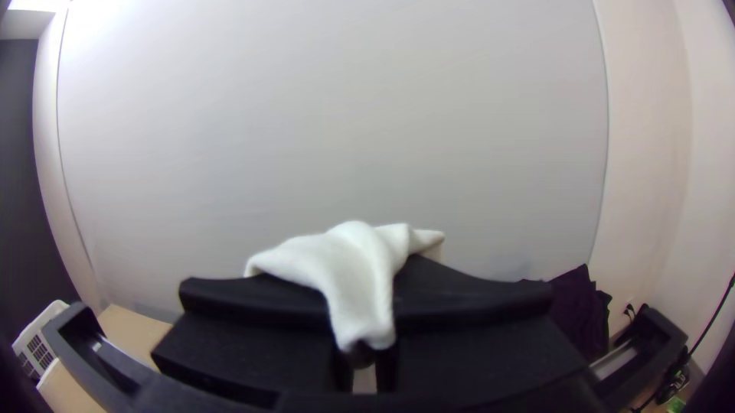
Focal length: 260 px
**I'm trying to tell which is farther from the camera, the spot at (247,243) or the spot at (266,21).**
The spot at (247,243)

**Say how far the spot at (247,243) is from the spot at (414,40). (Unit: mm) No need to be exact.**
~548 millimeters

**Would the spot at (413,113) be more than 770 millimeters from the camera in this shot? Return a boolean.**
False

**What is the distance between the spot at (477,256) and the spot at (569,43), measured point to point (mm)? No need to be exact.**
~569 millimeters

